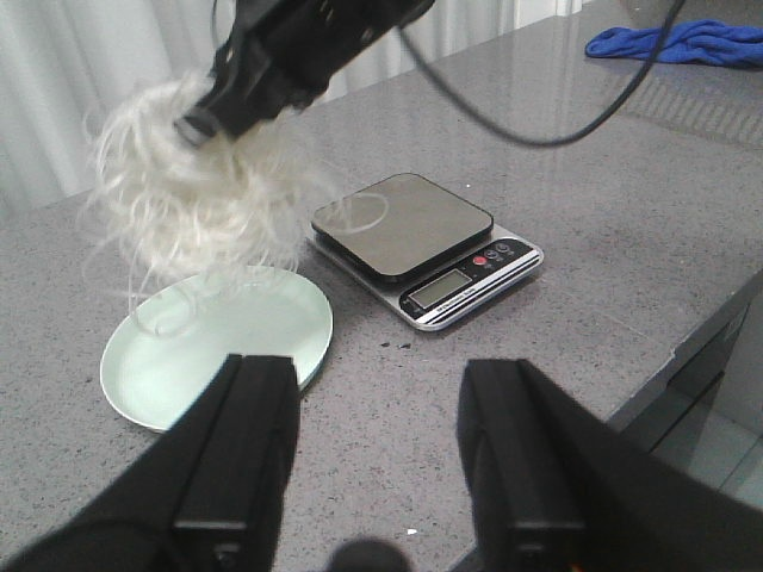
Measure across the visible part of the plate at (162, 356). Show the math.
Actual size: about 18.1 cm
Opposite edges: (101, 376), (329, 309)
Apparent size = sqrt((329 - 101)^2 + (376 - 309)^2) = 238 px
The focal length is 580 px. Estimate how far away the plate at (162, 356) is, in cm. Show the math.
Depth = focal length * actual size / apparent size = 580 * 18.1 / 238 = 44.1 cm
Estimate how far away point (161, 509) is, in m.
0.073
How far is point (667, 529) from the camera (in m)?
0.065
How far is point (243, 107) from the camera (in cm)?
32.6
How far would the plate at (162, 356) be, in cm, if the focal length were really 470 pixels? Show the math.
Depth = focal length * actual size / apparent size = 470 * 18.1 / 238 = 35.7 cm
